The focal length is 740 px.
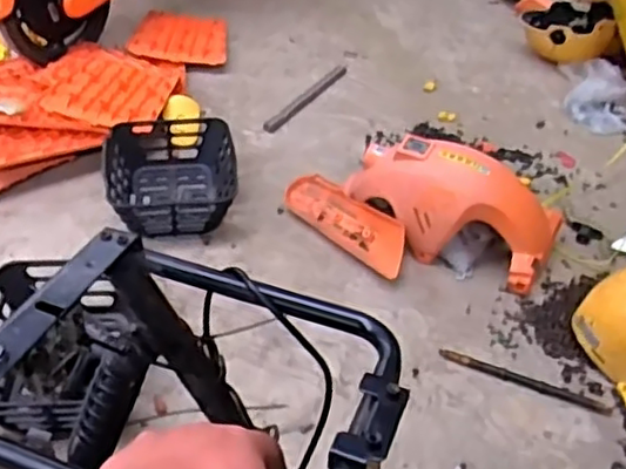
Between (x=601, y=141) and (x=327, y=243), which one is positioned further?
(x=601, y=141)

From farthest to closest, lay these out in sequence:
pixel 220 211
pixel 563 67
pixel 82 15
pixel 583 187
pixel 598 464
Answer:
pixel 563 67, pixel 82 15, pixel 583 187, pixel 220 211, pixel 598 464

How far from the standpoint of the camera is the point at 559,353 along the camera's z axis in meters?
1.447

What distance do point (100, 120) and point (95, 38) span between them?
0.625 metres

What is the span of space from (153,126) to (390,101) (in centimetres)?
72.5

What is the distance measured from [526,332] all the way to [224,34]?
1466 millimetres

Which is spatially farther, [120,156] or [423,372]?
[120,156]

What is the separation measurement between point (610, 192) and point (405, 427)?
3.169ft

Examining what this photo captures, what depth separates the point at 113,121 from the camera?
1854 mm

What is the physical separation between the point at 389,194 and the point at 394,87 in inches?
29.94

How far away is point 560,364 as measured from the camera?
4.685 ft

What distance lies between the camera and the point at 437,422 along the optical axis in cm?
129.1

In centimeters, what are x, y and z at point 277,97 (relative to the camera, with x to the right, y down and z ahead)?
(-10.3, -39.8, 215.7)

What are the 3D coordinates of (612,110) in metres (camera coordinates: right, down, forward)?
(0.875, -0.363, 2.220)

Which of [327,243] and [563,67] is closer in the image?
[327,243]

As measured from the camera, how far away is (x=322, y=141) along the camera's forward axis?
2011 mm

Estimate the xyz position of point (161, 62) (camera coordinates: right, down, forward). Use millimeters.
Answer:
(-461, -523, 2239)

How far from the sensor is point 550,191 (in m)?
1.894

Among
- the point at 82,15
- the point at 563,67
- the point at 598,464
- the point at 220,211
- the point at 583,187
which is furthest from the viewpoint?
the point at 563,67

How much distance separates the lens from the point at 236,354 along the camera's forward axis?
1.393m

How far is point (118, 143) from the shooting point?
1818mm

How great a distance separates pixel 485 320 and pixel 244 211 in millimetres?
616

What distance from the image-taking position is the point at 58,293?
1.838 ft
